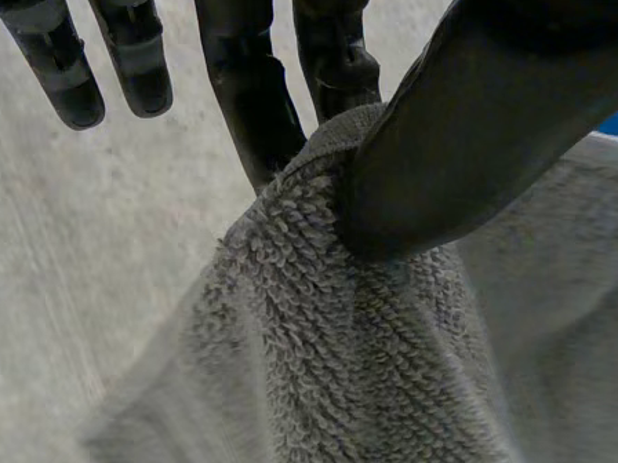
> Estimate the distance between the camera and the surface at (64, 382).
61.1 cm
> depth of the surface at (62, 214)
63.0 cm
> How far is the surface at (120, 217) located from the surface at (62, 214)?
6.6 cm
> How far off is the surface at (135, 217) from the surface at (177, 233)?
5.7 cm
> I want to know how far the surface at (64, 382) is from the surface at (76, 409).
3.6 cm
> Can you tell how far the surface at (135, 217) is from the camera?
68.0 cm
